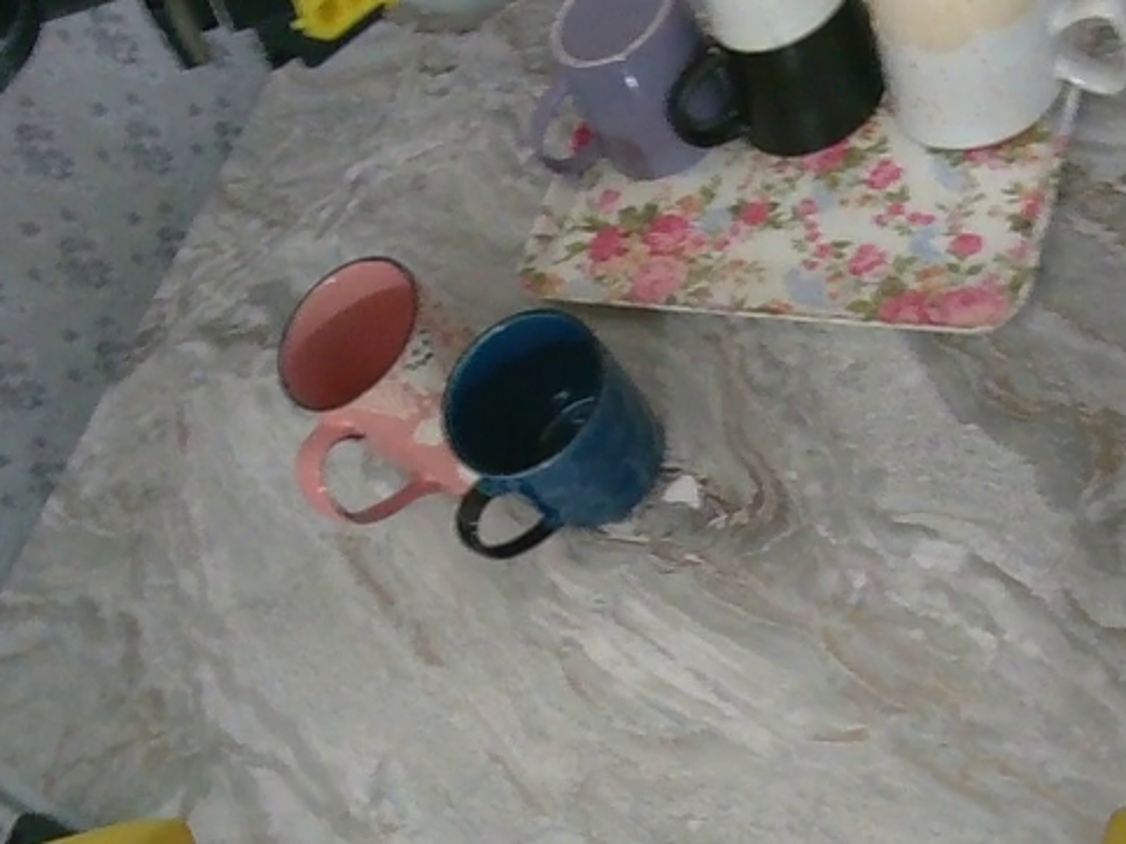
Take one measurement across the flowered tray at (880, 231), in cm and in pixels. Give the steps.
Actual size ~ 30.0 cm
Edge pixels: (523, 263), (1050, 210)
Apparent size = sqrt((1050 - 523)**2 + (263 - 210)**2) = 530 px
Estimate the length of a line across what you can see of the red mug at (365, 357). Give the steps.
Actual size ~ 13.2 cm
Edge pixels: (349, 263), (393, 514)
Apparent size = sqrt((393 - 349)**2 + (514 - 263)**2) = 255 px
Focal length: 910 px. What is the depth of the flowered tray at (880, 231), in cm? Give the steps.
Depth = focal length * actual size / apparent size = 910 * 30.0 / 530 = 51.5 cm
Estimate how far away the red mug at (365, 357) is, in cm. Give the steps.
Depth = focal length * actual size / apparent size = 910 * 13.2 / 255 = 47.1 cm
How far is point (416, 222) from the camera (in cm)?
64.2
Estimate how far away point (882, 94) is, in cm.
50.8
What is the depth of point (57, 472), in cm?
76.6
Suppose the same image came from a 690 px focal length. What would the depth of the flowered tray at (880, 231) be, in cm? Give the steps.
Depth = focal length * actual size / apparent size = 690 * 30.0 / 530 = 39.1 cm
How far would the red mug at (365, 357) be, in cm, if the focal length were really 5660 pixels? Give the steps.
Depth = focal length * actual size / apparent size = 5660 * 13.2 / 255 = 293.0 cm
